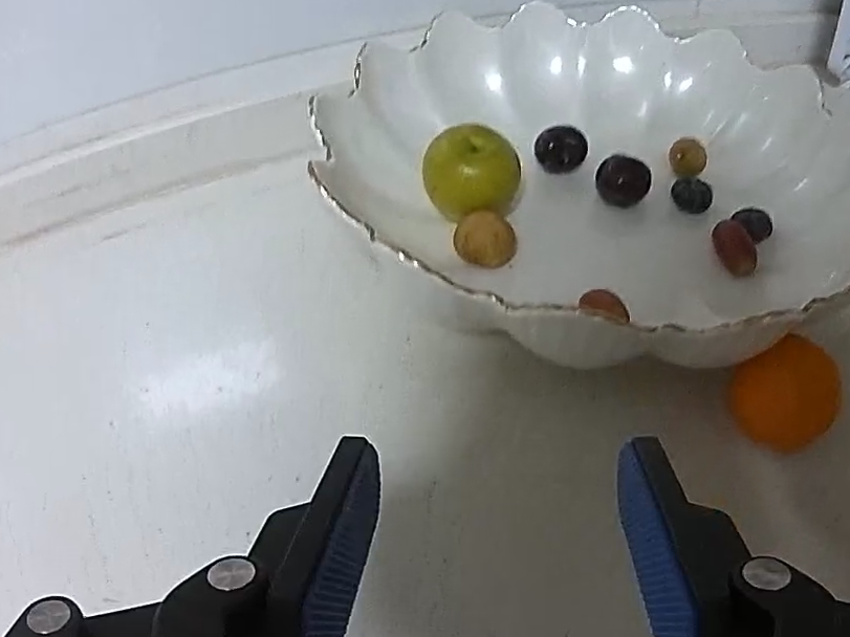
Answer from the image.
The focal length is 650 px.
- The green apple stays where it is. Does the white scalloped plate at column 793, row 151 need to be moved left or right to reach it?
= left
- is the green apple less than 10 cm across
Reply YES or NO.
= YES
